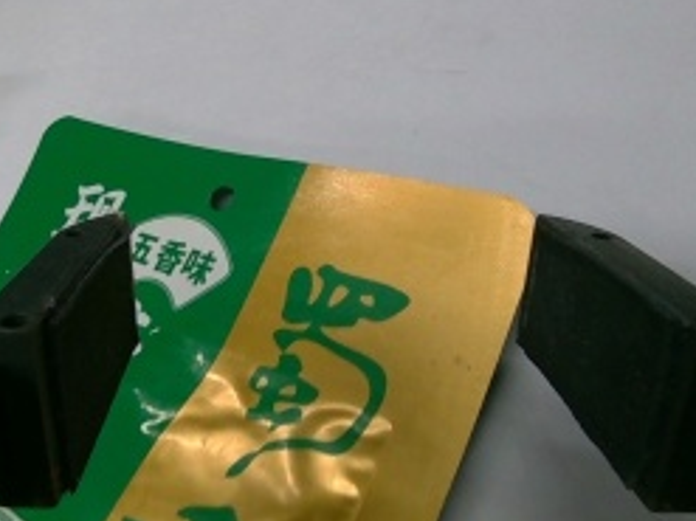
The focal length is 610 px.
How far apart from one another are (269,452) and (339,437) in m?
0.015

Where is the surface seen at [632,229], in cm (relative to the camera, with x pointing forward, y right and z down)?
(13.3, 5.8, -0.7)

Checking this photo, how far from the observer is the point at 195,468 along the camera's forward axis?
0.408 ft

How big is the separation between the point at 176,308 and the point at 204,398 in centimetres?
2.6

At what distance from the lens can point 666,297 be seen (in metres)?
0.076

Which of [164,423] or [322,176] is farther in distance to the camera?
[322,176]

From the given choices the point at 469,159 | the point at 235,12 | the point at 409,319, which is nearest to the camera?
the point at 409,319

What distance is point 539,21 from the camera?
172mm

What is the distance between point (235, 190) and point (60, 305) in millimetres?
95

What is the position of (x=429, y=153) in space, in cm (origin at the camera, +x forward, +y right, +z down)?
(15.9, 2.0, -2.8)

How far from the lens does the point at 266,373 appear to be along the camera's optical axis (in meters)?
0.133

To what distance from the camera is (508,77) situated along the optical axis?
164mm

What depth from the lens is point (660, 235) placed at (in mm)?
131

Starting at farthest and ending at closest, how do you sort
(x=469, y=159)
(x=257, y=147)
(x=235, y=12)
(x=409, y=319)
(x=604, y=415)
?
(x=235, y=12) → (x=257, y=147) → (x=469, y=159) → (x=409, y=319) → (x=604, y=415)

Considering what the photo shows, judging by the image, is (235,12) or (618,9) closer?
(618,9)

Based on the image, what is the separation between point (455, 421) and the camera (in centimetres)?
12.1

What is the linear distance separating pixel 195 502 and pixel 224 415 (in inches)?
0.71

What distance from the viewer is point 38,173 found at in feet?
0.631

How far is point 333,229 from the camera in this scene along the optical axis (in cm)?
14.6

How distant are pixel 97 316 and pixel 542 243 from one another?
6.6 centimetres

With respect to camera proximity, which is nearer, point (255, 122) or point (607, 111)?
point (607, 111)

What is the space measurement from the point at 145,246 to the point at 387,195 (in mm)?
66

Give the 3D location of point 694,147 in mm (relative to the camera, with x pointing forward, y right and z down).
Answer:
(138, 73, -24)
